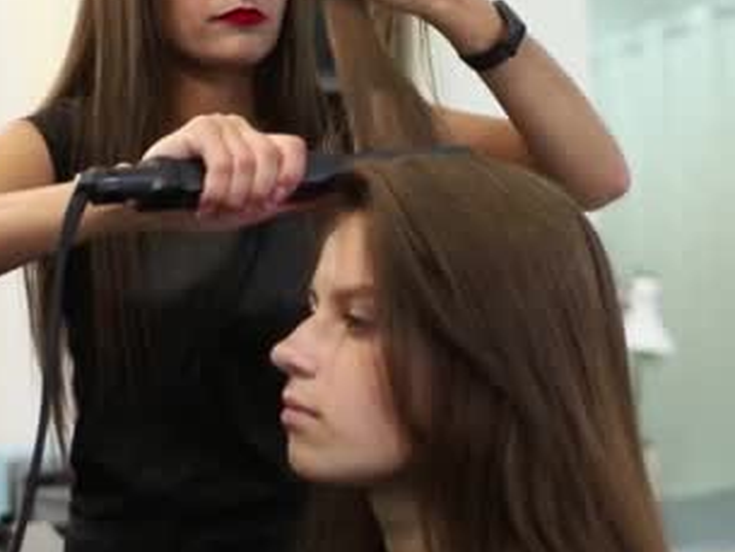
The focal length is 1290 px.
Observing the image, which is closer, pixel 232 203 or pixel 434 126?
pixel 232 203

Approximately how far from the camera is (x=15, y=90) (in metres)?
2.71

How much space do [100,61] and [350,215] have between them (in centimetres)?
29

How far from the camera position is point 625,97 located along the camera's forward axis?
14.6ft

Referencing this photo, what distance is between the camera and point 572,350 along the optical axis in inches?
31.6

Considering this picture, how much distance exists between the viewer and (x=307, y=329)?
830mm

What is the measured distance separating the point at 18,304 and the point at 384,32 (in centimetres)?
194

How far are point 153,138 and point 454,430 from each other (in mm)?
366

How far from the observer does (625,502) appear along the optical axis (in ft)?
2.65

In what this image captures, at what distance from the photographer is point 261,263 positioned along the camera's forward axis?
1024 millimetres

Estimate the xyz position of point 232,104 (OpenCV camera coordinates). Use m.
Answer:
(-0.11, -0.14, 1.07)

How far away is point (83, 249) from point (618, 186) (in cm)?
43

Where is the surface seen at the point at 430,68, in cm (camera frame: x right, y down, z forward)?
(5, -17, 106)

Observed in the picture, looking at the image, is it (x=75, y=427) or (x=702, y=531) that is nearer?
(x=75, y=427)

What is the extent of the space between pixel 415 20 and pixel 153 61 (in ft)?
0.69

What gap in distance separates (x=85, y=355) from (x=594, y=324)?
1.35 feet

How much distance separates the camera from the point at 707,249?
161 inches

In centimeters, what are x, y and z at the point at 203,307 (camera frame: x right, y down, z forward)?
(-13, 2, 100)

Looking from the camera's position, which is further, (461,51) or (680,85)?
(680,85)

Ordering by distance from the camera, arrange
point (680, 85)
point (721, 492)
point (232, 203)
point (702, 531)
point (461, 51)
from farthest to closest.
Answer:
1. point (680, 85)
2. point (721, 492)
3. point (702, 531)
4. point (461, 51)
5. point (232, 203)

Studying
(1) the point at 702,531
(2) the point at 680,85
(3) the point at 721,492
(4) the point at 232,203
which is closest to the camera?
(4) the point at 232,203

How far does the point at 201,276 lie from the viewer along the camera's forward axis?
101 cm

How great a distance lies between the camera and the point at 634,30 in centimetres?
467
